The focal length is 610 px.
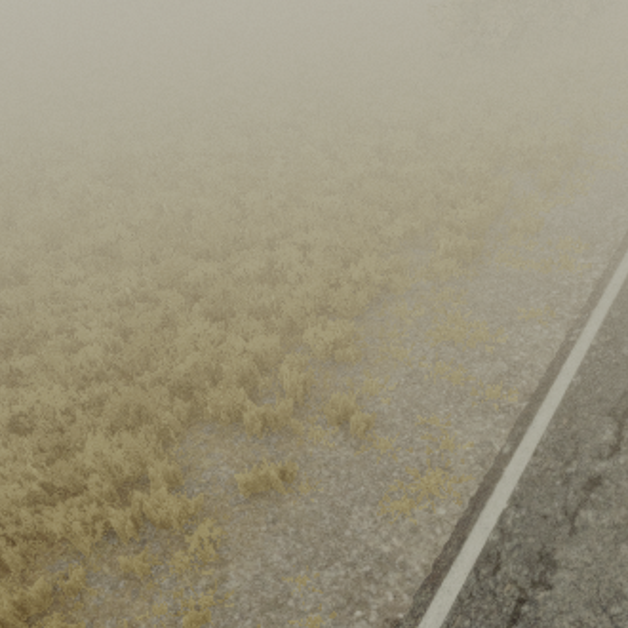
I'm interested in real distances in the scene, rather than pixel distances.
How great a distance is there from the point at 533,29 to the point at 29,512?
73.4 ft

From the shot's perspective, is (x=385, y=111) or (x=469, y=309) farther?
(x=385, y=111)

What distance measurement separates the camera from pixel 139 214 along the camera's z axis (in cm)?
1274

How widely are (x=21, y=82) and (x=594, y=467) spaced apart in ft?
81.2

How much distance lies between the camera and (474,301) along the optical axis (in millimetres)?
9806

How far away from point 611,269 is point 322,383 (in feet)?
16.8

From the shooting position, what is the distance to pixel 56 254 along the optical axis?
40.3ft

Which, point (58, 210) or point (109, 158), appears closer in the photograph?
point (58, 210)

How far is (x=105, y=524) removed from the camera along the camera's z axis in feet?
20.6

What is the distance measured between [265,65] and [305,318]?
16.7 metres

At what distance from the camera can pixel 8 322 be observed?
33.0 ft

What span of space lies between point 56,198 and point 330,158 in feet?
21.7

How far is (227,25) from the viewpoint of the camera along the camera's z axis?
30.8 m

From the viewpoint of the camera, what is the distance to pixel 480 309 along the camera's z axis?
31.5ft

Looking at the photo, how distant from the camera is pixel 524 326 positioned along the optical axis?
9141 millimetres

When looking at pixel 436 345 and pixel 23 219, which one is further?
pixel 23 219

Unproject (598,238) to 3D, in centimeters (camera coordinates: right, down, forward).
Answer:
(482, -115, 1126)

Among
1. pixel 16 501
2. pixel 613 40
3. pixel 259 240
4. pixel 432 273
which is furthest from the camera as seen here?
pixel 613 40

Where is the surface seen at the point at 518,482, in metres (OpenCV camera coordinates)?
(2.15, 1.81, 6.40)

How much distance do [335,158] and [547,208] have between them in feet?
18.2

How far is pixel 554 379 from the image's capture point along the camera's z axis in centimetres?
787

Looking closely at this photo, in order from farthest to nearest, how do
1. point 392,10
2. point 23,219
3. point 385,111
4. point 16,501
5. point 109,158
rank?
point 392,10 > point 385,111 > point 109,158 > point 23,219 > point 16,501

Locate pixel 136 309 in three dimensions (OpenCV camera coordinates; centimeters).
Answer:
(-301, -3, 1023)
